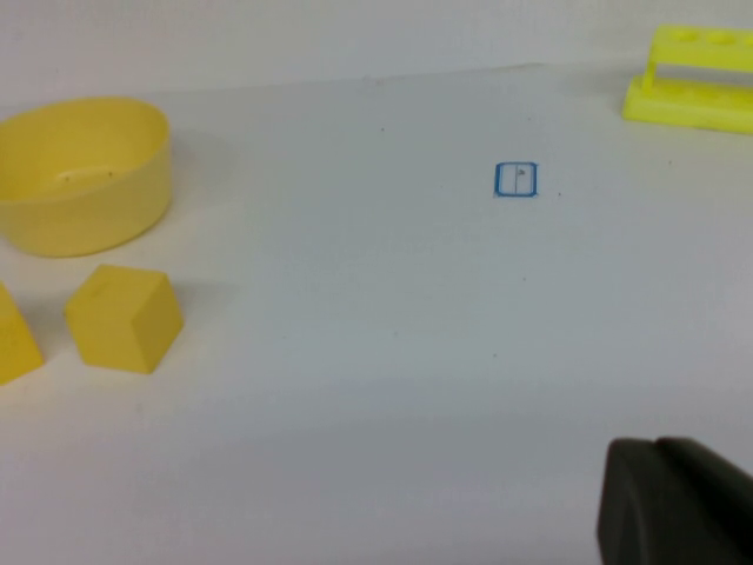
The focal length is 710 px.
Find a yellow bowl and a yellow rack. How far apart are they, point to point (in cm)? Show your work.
Yellow bowl: at (85, 164), depth ≈ 50.0 cm
Yellow rack: at (665, 100), depth ≈ 51.0 cm
Difference in the image plane ≈ 40.9 cm
Depth difference = 51.0 - 50.0 = 1.0 cm
Straight-line distance = √(difference in the image plane² + depth difference²) = √(40.9² + 1.0²) = 40.9 cm
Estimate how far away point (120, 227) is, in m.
0.431
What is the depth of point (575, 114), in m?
0.533
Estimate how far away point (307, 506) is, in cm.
30.0
